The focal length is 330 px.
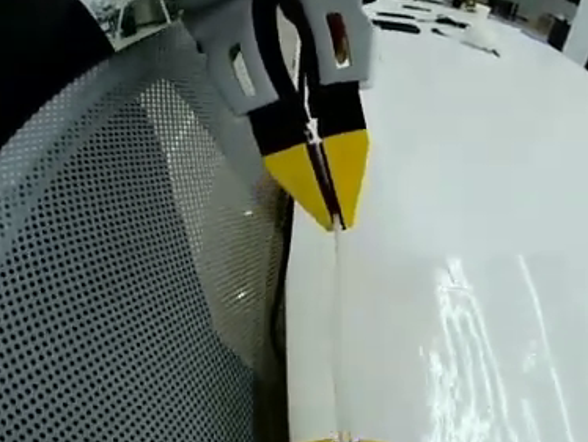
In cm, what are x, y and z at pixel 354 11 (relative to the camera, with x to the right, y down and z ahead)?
(1.9, -8.0, 10.6)

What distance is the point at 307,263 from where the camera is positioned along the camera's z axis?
229mm

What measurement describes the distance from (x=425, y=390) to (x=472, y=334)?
0.175 feet

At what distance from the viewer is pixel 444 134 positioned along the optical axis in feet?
1.152

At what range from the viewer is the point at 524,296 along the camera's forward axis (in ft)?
0.662

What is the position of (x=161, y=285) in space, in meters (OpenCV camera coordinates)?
(-0.070, 0.031, 0.162)

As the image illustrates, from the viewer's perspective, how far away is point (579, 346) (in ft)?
0.549

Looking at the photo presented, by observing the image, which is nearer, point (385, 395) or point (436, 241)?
point (385, 395)

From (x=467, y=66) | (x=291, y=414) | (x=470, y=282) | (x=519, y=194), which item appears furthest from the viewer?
(x=467, y=66)

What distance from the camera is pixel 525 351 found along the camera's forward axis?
6.76 inches

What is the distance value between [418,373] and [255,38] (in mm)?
192

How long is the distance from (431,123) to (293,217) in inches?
9.01

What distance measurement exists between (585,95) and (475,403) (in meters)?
0.943

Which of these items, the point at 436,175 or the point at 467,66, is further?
the point at 467,66

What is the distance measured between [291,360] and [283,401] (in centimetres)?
2.5

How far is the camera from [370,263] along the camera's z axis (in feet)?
0.745

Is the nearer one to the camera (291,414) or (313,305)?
(291,414)

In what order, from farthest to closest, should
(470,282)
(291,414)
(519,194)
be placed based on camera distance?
(519,194) > (470,282) > (291,414)

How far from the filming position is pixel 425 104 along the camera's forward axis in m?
0.402

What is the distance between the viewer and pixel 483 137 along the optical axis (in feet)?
1.160

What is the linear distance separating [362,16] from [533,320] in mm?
225

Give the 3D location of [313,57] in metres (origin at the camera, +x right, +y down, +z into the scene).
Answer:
(0.005, -0.064, 0.117)

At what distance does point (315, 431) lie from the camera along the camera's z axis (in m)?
0.151
